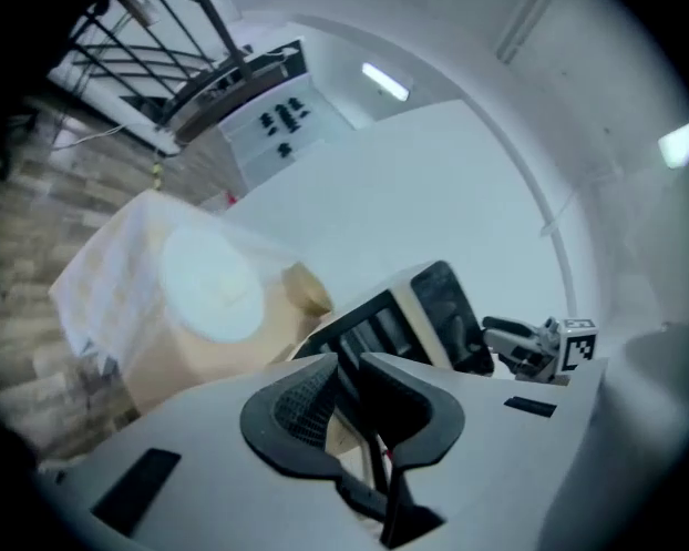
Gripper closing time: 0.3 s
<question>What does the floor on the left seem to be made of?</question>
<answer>It seems to be made of wood or wood-look planks.</answer>
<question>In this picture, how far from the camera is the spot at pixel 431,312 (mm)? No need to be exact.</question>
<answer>About 225mm</answer>
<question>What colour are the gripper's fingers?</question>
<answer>Black and dark grey</answer>
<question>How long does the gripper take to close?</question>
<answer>The gripper takes 0.3 s to close.</answer>
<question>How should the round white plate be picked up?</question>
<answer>Grip its rim and keep it level</answer>
